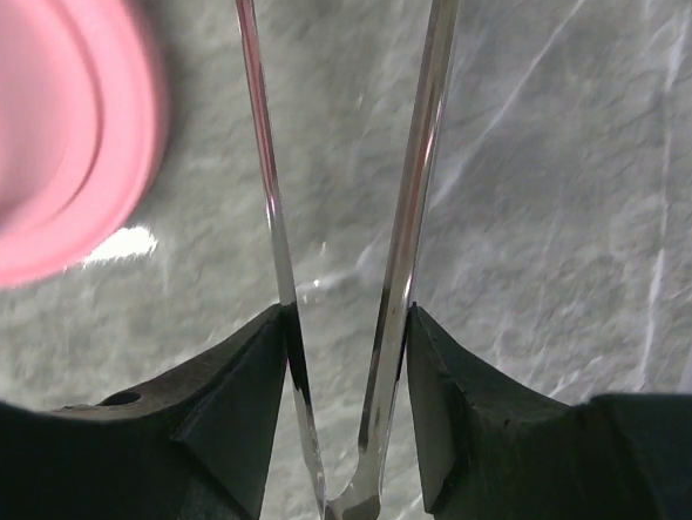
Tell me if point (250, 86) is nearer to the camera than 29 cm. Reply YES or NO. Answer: YES
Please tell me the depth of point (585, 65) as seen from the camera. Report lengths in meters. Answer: 0.179 m.
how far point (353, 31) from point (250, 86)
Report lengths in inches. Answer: About 1.6 in, straight-line.
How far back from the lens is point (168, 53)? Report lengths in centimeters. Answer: It's 15.1 cm away.
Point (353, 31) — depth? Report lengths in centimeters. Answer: Its depth is about 15.9 cm.
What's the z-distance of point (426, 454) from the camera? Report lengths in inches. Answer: Around 3.9 in.
